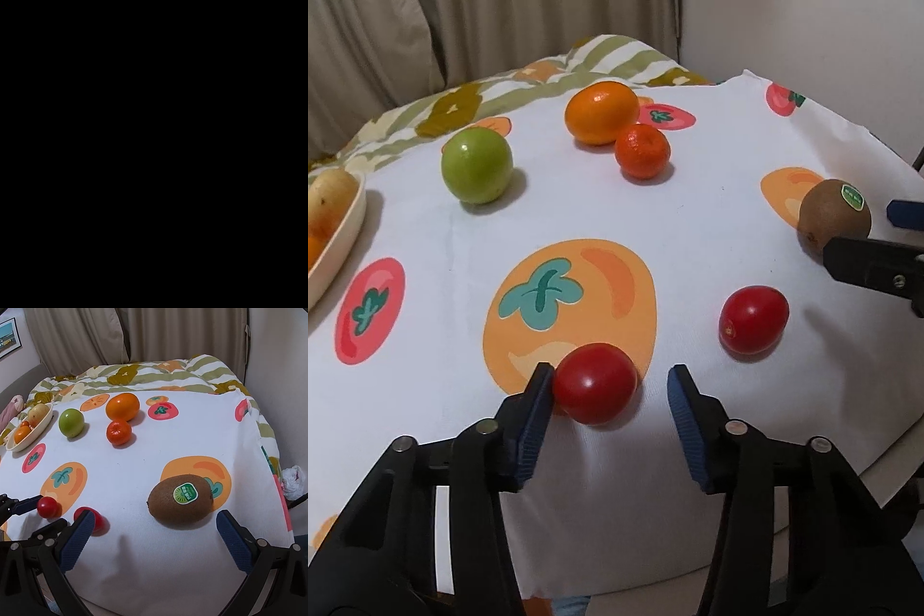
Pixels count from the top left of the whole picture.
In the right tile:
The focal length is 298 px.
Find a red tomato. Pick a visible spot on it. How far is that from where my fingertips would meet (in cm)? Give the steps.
Where the fingertips would meet: pixel (611, 373), depth ≈ 13.1 cm
Red tomato: pixel (594, 383), depth ≈ 10.3 cm
Forward = object depth − fingertip depth = 10.3 − 13.1 = -2.8 cm
Right of the fingertips ≈ -0.6 cm
Down from the fingertips ≈ -0.3 cm
Total distance = √(forward² + right² + down²) = √((-2.8)² + (-0.6)² + (-0.3)²) = 2.9 cm
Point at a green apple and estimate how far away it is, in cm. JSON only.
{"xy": [476, 165], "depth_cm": 16.3}
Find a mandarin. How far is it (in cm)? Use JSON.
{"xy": [642, 151], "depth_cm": 17.5}
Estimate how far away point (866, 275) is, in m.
0.077
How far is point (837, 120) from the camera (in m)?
0.173
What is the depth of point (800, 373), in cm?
12.0
